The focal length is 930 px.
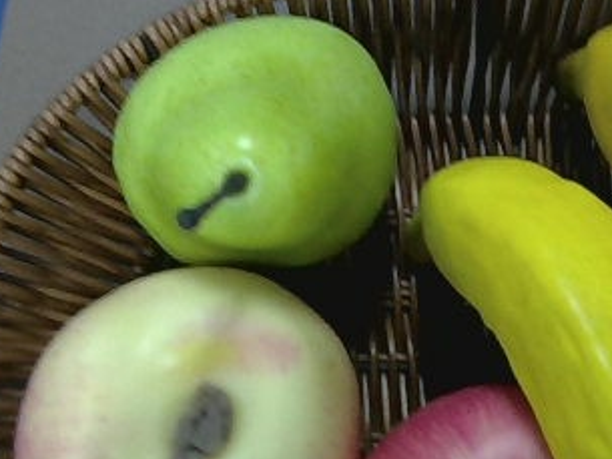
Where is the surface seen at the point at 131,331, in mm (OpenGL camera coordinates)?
(-39, -23, -214)

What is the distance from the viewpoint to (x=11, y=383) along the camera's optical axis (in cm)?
25.9

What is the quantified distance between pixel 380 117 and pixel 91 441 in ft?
0.338

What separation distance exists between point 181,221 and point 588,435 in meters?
0.097

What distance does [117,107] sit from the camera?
0.880 feet

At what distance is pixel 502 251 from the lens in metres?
0.200

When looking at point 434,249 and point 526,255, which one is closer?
point 526,255

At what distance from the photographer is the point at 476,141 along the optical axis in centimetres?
29.9

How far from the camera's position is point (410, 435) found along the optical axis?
0.217 m

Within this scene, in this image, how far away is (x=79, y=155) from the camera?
0.267m

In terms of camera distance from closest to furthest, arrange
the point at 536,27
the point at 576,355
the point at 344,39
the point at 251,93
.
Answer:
the point at 576,355 → the point at 251,93 → the point at 344,39 → the point at 536,27

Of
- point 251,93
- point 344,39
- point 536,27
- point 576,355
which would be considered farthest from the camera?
point 536,27

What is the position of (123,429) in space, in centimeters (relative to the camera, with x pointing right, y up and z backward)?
(-3.9, -4.3, -20.5)

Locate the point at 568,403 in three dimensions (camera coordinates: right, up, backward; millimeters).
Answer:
(53, -35, -184)

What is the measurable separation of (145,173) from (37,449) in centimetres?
6.6

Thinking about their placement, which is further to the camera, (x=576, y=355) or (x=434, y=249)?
(x=434, y=249)

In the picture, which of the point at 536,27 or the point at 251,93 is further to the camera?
the point at 536,27

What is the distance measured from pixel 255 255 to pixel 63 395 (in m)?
0.054

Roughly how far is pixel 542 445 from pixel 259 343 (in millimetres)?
67

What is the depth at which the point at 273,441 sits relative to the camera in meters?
0.207

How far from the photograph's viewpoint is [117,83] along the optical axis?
266 mm

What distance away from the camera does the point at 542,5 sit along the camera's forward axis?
27.5cm

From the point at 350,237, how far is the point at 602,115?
7.2cm
